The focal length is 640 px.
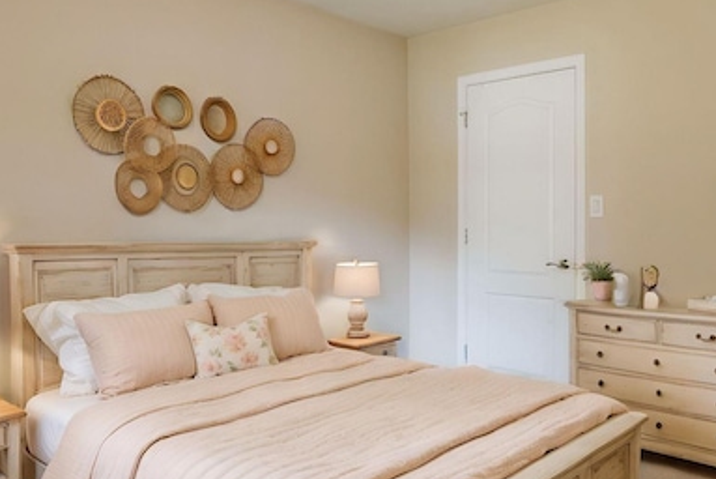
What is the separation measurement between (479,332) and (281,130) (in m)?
1.91

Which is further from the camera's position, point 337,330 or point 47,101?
point 337,330

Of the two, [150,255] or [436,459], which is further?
[150,255]

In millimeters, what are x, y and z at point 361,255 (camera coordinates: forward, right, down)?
(4495, 38, 113)

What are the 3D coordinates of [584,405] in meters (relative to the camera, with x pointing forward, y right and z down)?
(2.42, 0.89, 0.65)

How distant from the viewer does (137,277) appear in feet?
10.9

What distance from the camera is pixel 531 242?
13.5ft

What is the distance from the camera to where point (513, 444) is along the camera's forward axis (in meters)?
2.02

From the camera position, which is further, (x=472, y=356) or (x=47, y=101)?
(x=472, y=356)

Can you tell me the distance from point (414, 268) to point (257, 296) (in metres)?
1.74

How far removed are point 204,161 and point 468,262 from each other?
191 cm

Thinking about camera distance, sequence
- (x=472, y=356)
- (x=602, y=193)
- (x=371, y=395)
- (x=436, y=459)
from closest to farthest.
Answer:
(x=436, y=459) < (x=371, y=395) < (x=602, y=193) < (x=472, y=356)

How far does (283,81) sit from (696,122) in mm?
2444

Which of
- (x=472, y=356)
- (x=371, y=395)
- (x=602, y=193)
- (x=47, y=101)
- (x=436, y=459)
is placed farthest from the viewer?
(x=472, y=356)

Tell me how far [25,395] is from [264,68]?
2169 mm

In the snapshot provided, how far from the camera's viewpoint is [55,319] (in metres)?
2.89

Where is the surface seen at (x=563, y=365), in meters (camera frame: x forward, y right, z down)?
(3.95, 1.31, 0.81)

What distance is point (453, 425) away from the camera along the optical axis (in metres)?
2.15

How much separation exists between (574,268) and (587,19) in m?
1.52

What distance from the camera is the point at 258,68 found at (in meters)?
3.93

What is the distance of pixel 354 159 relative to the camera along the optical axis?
4.46 m

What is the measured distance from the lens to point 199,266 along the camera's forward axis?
355 cm

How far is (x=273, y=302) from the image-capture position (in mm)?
3317
